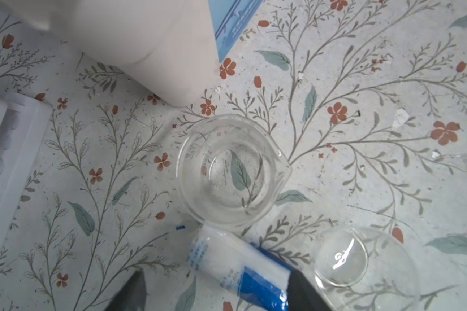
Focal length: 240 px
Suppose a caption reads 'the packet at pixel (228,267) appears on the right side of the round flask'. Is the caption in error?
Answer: Yes.
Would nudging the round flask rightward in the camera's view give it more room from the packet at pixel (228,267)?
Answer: Yes.
